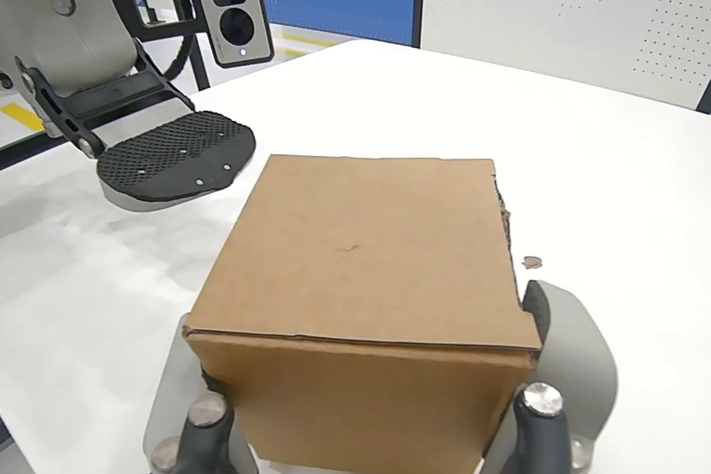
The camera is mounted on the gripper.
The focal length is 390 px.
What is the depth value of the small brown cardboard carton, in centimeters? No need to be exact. ~9cm.
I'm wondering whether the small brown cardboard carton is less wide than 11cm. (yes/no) Yes.
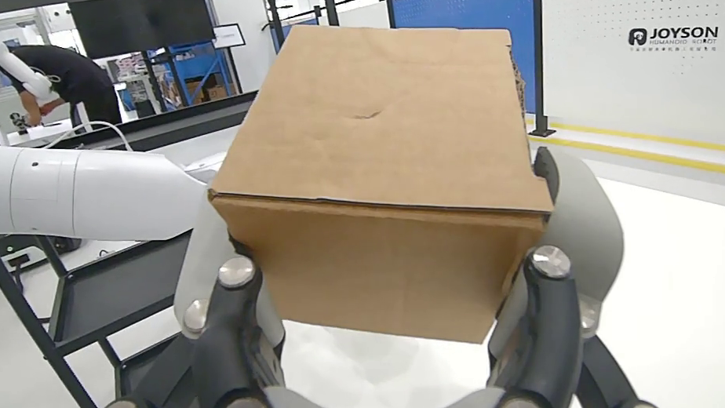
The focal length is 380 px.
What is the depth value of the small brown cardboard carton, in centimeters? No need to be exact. ~9cm.
